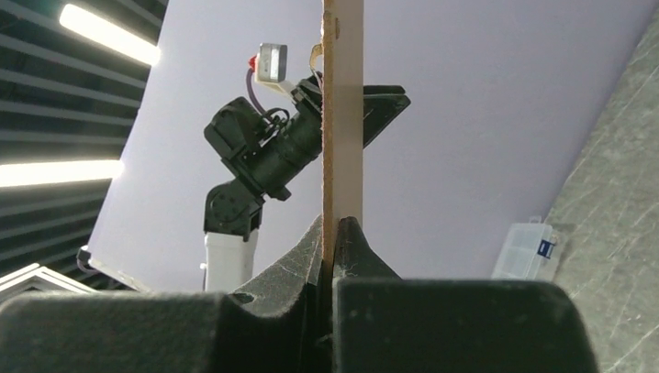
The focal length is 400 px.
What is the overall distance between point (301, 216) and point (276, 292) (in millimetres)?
738

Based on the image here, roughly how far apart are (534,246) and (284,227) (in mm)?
470

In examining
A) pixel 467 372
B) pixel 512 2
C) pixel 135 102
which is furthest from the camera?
pixel 135 102

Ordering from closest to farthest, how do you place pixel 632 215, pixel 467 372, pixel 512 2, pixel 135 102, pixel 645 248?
pixel 467 372 → pixel 645 248 → pixel 632 215 → pixel 512 2 → pixel 135 102

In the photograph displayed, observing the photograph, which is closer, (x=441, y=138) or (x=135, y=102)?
(x=441, y=138)

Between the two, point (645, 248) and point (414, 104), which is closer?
point (645, 248)

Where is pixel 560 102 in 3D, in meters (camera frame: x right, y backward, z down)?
(0.442, -0.728, -0.161)

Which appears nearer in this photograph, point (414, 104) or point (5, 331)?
point (5, 331)

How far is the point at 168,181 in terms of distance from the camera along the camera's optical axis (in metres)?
0.87

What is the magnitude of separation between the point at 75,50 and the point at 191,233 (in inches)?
87.34

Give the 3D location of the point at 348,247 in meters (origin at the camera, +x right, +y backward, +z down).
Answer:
(0.005, -0.106, 0.016)

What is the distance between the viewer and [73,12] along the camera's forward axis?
2095 millimetres

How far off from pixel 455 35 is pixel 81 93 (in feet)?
8.90

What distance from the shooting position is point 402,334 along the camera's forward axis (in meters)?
0.03

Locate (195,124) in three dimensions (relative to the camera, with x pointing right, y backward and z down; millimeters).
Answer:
(-277, -837, -130)

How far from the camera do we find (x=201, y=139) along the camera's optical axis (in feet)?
2.76

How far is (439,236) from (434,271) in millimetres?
74

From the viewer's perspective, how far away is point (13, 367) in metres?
0.03

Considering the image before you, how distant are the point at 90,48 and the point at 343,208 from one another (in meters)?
2.98

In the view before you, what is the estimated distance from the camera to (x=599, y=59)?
2.320ft

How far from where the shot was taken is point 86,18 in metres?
2.17

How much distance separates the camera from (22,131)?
246.6 centimetres

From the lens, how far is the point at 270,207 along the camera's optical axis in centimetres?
81.5
